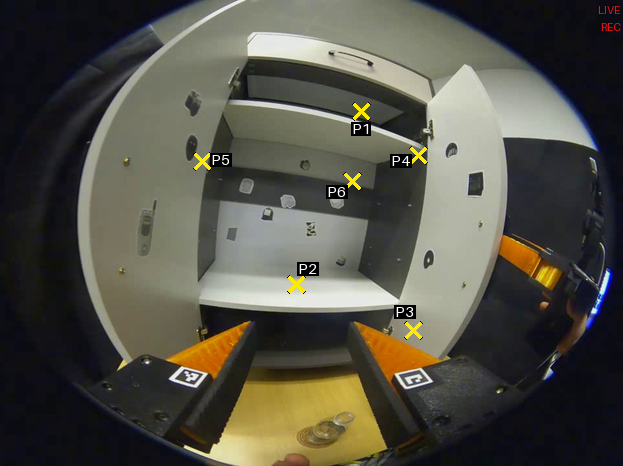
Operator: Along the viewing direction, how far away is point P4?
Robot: Approximately 17.9 inches.
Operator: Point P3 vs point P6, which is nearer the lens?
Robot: Point P3, I think.
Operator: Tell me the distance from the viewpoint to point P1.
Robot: That's 22.0 inches.
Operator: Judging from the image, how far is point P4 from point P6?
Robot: That's roughly 9.6 inches.
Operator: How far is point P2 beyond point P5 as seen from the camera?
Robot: I'd say 8.0 inches.
